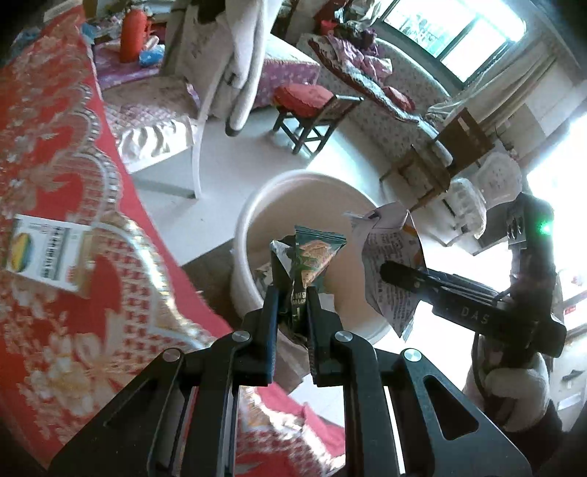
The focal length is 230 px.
1. Need to know the nearer one: the surface at column 351, row 195 or the green snack wrapper located at column 312, row 257.
green snack wrapper located at column 312, row 257
2. Need to know the nearer one: the surface at column 268, row 405 or the surface at column 421, row 224.
surface at column 268, row 405
3. Need to know the nearer one: the surface at column 260, row 82 or the surface at column 105, row 197.
surface at column 105, row 197
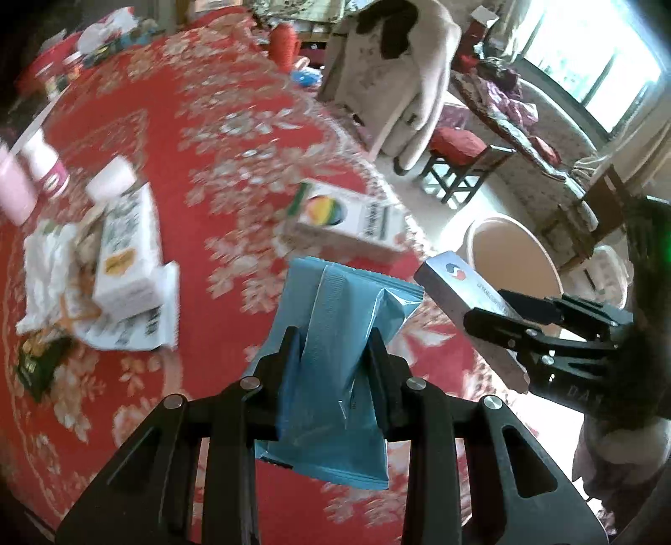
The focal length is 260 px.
4. Need to know the nearer one: the red tablecloth located at column 189, row 105 or the blue plastic wrapper located at column 336, row 377.
blue plastic wrapper
5. Need to know the nearer one: the white box located at column 126, row 252 or the rainbow-printed box located at column 344, row 218.
white box
6. Need to know the nearer one: the surface at column 467, row 165 or the surface at column 515, row 329.
surface at column 515, row 329
